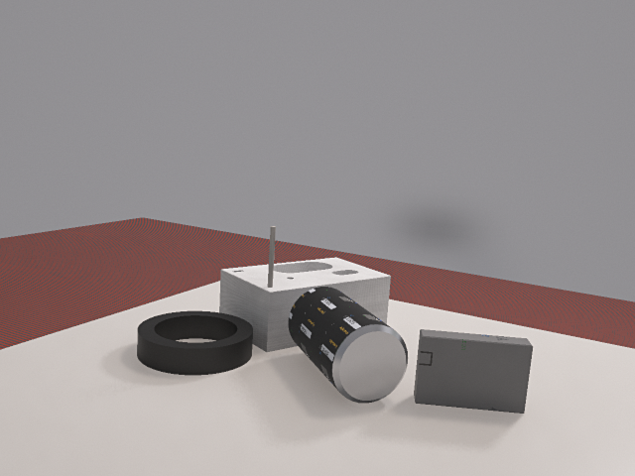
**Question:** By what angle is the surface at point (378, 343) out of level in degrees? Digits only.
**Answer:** 90

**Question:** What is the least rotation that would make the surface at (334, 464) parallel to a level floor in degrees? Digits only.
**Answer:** 0

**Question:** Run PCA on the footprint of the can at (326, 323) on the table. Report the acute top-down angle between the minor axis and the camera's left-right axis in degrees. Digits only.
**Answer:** 21

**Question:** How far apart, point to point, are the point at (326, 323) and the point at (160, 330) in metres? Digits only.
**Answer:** 0.174

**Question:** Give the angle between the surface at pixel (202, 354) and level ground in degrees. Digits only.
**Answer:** 90

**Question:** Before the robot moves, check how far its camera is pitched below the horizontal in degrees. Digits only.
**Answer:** 11

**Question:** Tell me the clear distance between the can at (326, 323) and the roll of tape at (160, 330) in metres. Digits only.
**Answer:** 0.033

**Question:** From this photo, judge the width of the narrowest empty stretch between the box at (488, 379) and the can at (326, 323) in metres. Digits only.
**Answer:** 0.008

